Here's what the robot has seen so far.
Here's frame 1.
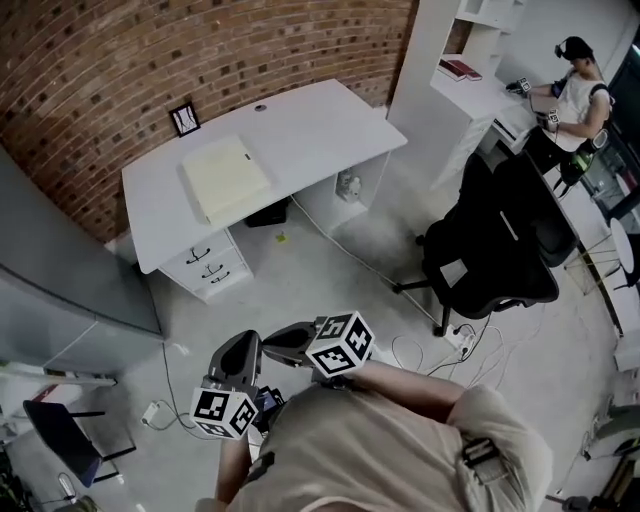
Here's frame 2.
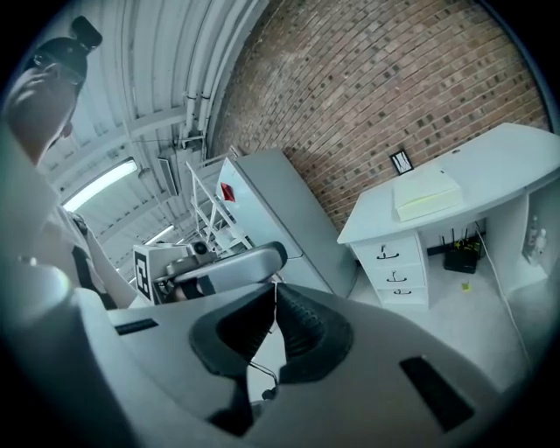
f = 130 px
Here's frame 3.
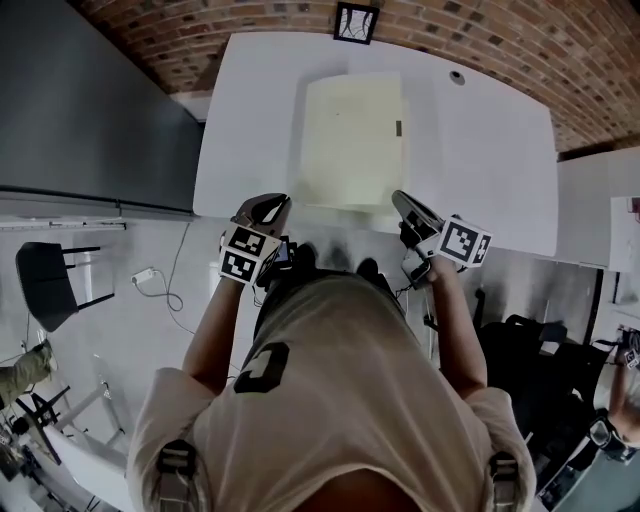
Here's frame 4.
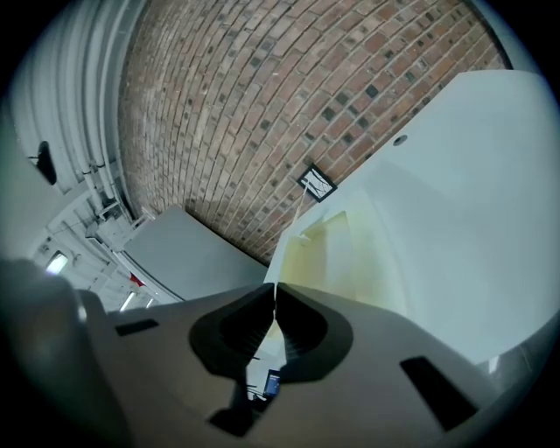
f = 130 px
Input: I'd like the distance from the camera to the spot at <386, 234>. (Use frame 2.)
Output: 43.8 cm
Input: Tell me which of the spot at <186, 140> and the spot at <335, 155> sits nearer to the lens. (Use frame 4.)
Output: The spot at <335, 155>
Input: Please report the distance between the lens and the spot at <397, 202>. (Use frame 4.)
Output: 23.6 cm
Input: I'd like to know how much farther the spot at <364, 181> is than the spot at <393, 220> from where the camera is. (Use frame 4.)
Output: 16.7 cm
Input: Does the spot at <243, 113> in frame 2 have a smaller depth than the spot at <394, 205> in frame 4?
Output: No
